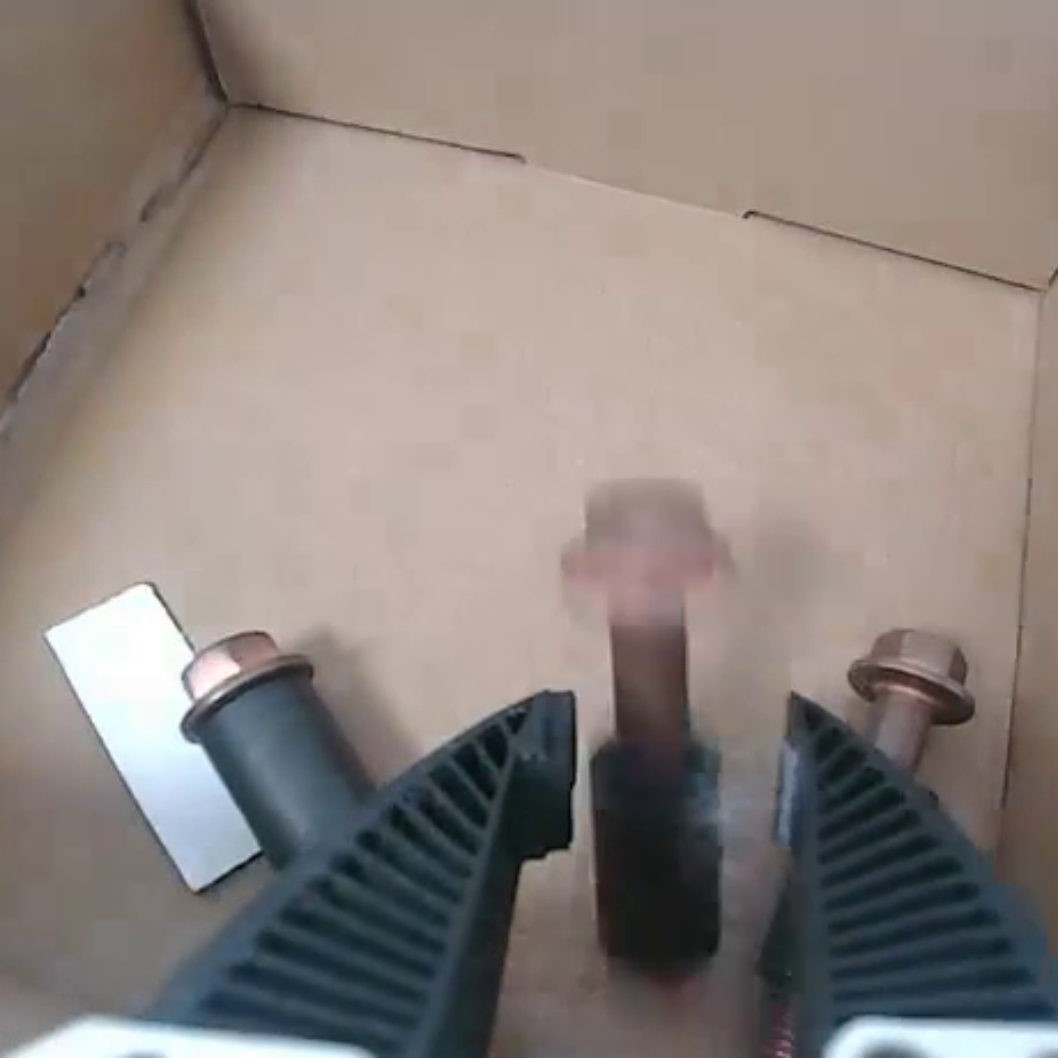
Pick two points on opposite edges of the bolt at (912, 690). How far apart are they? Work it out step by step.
Real size ≈ 1.8 cm
Edge pixels: (873, 648), (944, 726)
Size in pixels = √((944 − 873)² + (726 − 648)²) = 105 px
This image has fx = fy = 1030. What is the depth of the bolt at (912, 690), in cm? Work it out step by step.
Distance from the camera = focal length × real size / size in pixels = 1030 × 1.8 / 105 = 17.7 cm
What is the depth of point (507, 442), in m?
0.20
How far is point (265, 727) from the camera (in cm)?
15.3
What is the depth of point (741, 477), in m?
0.20
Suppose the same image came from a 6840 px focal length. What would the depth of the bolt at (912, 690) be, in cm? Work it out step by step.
Distance from the camera = focal length × real size / size in pixels = 6840 × 1.8 / 105 = 117.3 cm
